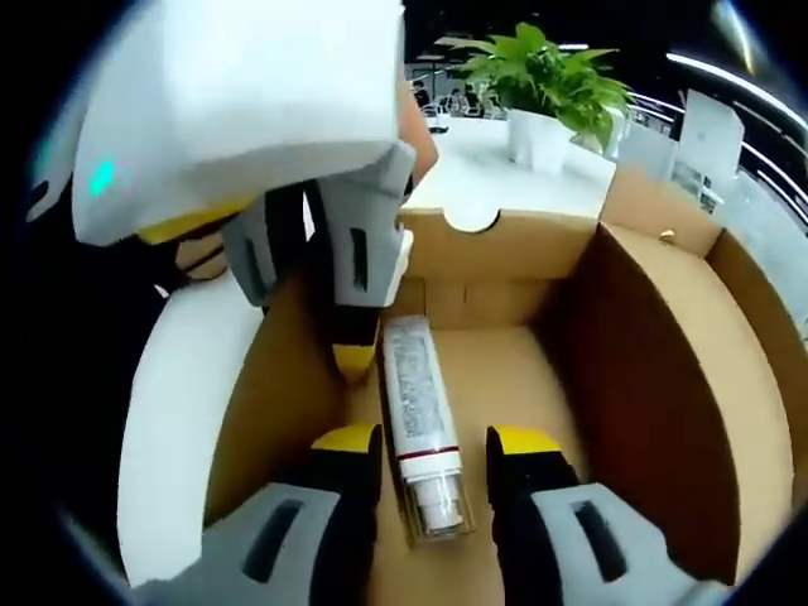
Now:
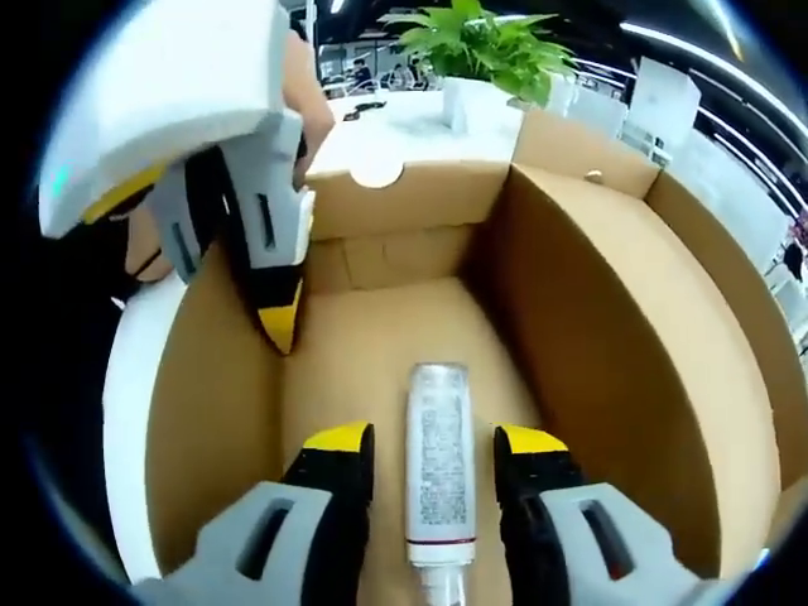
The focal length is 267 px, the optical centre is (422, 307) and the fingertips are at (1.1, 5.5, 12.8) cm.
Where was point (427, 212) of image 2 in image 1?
[513, 262]
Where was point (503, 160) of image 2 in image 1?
[591, 218]
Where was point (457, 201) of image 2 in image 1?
[545, 254]
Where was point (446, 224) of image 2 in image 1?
[530, 275]
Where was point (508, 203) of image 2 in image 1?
[590, 261]
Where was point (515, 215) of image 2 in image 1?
[596, 273]
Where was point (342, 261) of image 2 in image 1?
[421, 300]
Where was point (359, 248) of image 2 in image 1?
[440, 288]
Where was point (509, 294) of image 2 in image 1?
[581, 352]
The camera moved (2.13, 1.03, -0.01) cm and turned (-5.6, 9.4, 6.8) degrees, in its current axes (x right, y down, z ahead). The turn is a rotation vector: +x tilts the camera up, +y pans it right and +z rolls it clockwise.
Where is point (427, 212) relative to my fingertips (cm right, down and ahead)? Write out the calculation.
Same point in image 1: (513, 262)
Lens distortion: too large to triangulate
Depth ≈ 14.6 cm
Right of the camera ≈ 0.3 cm
Down from the camera ≈ -5.4 cm
From the fingertips = (right, down, depth) - fingertips = (0.3, -5.4, 14.6) - (1.1, 5.5, 12.8) = (-0.8, -10.9, 1.8) cm
Would the fingertips close on that exact spot? no
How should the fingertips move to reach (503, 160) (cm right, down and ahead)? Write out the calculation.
Same point in image 1: (591, 218)
Lens distortion: too large to triangulate
Depth ≈ 13.3 cm
Right of the camera ≈ 4.6 cm
Down from the camera ≈ -8.5 cm
From the fingertips = (right, down, depth) - fingertips = (4.6, -8.5, 13.3) - (1.1, 5.5, 12.8) = (3.5, -14.0, 0.5) cm
Would the fingertips close on that exact spot? no
